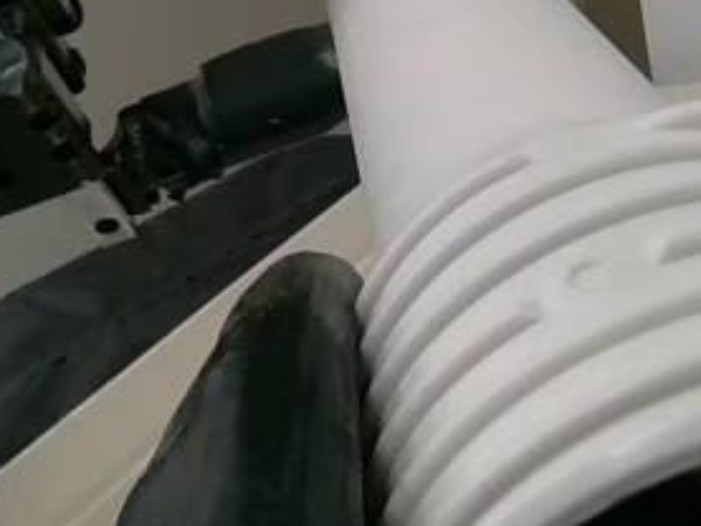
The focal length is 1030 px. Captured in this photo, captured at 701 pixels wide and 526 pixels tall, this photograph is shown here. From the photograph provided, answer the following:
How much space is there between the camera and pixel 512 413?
62 millimetres

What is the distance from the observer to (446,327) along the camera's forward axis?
0.07 meters

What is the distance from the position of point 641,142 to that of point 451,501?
27 mm

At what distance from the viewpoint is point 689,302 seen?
64mm

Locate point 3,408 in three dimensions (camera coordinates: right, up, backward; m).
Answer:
(-0.162, -0.068, -0.472)

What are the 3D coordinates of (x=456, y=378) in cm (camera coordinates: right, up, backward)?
(0.7, -0.7, -6.6)

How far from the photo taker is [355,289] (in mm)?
82

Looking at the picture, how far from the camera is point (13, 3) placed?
165 mm

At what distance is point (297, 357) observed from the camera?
68 mm

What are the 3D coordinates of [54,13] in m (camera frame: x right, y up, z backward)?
(-0.052, 0.044, -0.175)

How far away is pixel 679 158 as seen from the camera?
0.228 ft

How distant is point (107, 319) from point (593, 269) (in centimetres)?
51.2

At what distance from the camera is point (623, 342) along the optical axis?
0.06 m

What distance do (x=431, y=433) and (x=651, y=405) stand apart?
0.01 meters

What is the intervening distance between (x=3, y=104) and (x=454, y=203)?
110mm

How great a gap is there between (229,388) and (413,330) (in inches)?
0.51

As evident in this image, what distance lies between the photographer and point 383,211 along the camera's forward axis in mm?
102
